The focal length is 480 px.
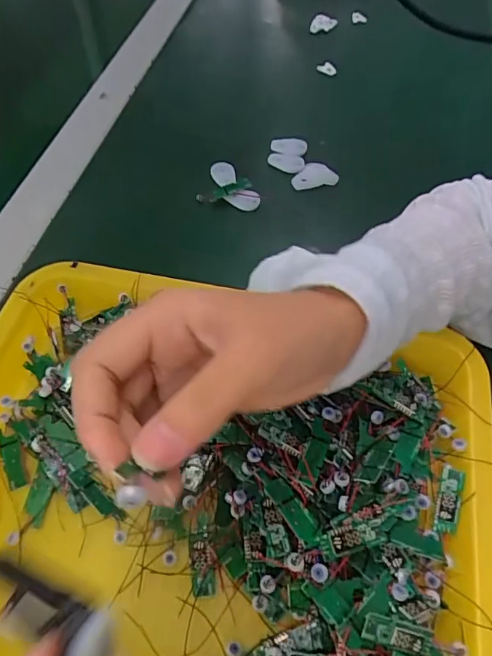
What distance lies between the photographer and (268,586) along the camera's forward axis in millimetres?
246

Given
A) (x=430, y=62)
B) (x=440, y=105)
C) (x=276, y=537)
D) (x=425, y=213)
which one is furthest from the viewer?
(x=440, y=105)

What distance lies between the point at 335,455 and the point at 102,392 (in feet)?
0.514

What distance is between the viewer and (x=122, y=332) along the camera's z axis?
16.7 centimetres

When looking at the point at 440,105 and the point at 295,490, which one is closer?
the point at 295,490

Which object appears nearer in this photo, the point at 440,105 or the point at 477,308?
the point at 477,308

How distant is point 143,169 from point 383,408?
30.4 cm

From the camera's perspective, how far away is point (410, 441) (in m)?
0.288

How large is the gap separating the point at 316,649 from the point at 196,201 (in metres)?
0.354

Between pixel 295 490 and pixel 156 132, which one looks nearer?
pixel 295 490

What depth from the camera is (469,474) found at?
271 mm

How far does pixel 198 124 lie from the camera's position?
2.087 feet

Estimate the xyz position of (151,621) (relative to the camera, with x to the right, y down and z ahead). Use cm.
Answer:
(-4.9, 15.3, 25.0)

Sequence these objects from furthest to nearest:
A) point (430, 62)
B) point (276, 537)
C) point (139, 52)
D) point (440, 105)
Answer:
point (139, 52)
point (440, 105)
point (430, 62)
point (276, 537)

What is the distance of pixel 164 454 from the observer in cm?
14.7

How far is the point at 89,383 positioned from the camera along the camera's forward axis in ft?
0.510

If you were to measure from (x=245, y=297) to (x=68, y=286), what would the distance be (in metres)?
0.217

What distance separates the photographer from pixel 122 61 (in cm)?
100.9

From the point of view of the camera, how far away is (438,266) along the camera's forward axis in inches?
10.32

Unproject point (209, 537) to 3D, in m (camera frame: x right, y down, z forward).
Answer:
(-0.020, 0.117, 0.267)

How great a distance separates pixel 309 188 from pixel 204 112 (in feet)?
0.880

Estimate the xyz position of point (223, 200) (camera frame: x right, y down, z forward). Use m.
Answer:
(-0.021, -0.118, 0.441)

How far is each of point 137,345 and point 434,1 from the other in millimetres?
885
